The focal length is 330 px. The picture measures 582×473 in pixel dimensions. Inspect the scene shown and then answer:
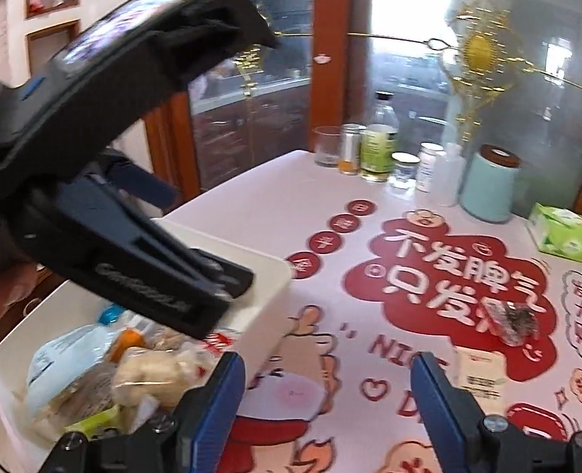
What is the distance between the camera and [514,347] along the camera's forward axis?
0.333 metres

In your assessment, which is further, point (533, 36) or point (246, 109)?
point (246, 109)

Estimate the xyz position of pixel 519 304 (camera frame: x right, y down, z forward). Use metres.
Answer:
(0.333, 0.093, 0.393)

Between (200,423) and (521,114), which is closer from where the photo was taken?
(200,423)

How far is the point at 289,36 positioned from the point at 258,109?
0.256 metres

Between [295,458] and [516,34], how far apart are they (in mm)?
793

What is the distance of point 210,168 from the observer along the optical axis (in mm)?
1257

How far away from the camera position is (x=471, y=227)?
565 mm

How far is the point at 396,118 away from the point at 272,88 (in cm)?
41.6

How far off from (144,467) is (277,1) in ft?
3.275

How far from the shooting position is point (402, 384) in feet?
1.021

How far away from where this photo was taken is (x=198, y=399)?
9.0cm

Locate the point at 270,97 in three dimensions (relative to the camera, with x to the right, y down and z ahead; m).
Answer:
(-0.068, -0.417, 0.927)

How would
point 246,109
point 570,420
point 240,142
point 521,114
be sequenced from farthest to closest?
1. point 240,142
2. point 246,109
3. point 521,114
4. point 570,420

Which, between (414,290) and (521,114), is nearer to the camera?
(414,290)

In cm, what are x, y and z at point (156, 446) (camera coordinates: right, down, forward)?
(-3.7, 5.2, 6.7)

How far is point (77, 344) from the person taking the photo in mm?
274

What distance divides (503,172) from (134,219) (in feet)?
2.011

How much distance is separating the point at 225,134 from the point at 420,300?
92.5 cm

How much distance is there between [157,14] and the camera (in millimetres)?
76

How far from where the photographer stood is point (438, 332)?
0.366m

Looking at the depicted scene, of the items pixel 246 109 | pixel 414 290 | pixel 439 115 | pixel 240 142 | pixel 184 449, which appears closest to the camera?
pixel 184 449

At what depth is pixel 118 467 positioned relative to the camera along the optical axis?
62mm
